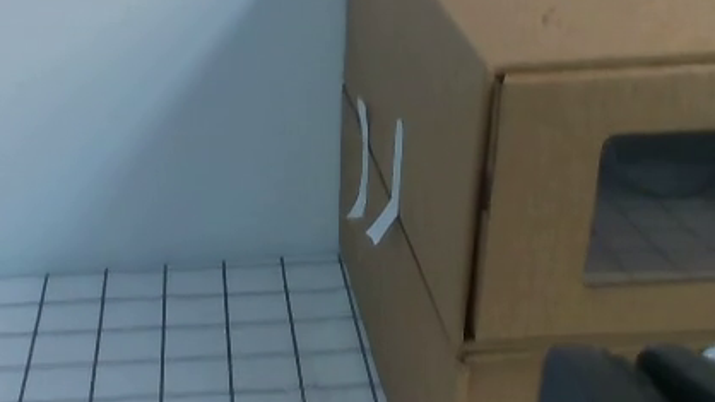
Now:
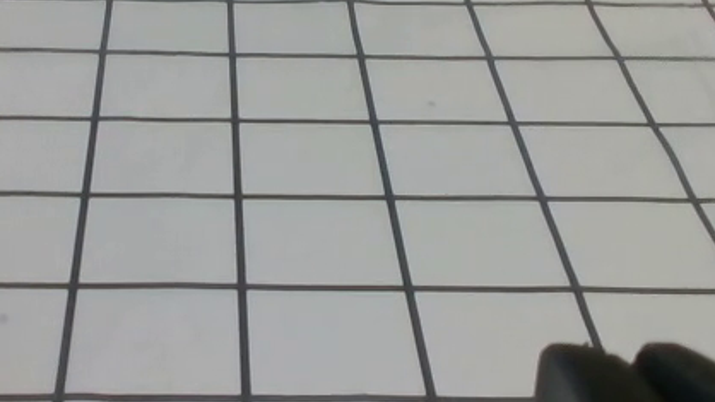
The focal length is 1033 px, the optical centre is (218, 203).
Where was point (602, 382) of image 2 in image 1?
on the gripper
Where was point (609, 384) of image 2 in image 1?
on the gripper
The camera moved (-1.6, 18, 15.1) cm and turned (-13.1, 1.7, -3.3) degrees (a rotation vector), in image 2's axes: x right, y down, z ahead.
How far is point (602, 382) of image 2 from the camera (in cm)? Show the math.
Match in image 1: it moves with the camera, so can't triangulate
Depth by eye ≈ 10.4 cm
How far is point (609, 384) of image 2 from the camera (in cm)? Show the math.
Match in image 1: it moves with the camera, so can't triangulate
Depth by eye ≈ 10.4 cm
